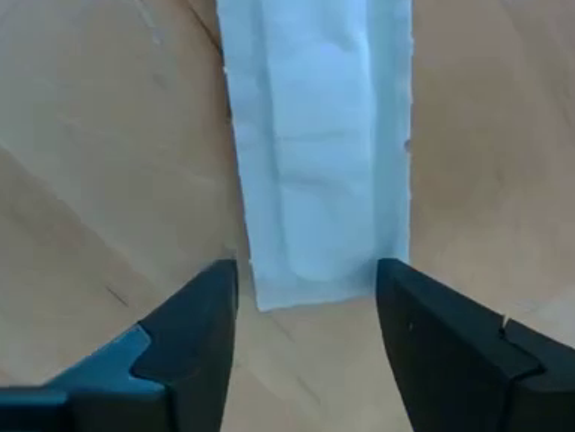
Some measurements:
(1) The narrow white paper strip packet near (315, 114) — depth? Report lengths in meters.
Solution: The narrow white paper strip packet near (315, 114) sits about 0.089 m away.
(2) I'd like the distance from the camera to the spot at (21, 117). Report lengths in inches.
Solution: That's 3.3 in.
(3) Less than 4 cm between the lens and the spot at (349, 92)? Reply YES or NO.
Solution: NO.
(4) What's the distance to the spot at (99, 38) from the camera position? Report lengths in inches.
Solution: The spot at (99, 38) sits about 3.2 in away.
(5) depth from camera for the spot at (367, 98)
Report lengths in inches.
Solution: I'd estimate 3.5 in.
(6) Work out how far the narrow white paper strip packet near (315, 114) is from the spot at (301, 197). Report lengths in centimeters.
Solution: They're about 1.7 cm apart.
